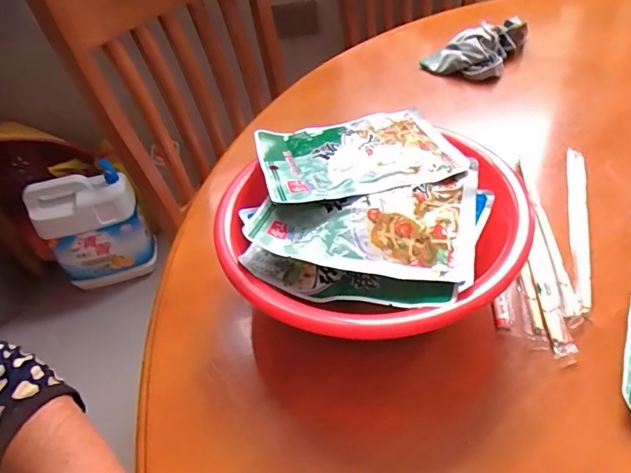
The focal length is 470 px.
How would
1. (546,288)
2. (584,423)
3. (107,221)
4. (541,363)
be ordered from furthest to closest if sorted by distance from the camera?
(107,221), (546,288), (541,363), (584,423)

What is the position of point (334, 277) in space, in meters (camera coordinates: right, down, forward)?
(0.013, 0.029, 0.328)

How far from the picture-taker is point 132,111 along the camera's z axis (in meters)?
0.855

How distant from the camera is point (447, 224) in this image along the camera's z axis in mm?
323

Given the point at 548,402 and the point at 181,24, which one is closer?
the point at 548,402

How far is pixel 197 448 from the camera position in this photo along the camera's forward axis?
0.324m

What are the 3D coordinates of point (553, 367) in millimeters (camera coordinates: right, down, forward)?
(164, 90, 325)

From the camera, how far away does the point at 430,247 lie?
31.1 cm

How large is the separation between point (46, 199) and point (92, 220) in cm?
13.8

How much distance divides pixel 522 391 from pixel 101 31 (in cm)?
81.6

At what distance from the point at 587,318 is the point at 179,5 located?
2.573 ft

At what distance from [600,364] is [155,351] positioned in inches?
12.88

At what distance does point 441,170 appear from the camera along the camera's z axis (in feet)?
1.181

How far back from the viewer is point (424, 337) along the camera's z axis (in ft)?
1.168

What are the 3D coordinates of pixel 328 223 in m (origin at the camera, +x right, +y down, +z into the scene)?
(0.009, -0.009, 0.338)

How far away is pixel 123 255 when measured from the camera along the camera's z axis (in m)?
1.360

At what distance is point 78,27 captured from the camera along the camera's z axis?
746 mm

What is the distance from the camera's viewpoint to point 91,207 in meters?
1.235

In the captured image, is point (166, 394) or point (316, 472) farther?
point (166, 394)

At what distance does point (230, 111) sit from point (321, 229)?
0.967 m

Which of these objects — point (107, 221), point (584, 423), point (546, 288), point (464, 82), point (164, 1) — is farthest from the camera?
point (107, 221)

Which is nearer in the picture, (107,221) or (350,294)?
(350,294)

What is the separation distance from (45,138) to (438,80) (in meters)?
1.162
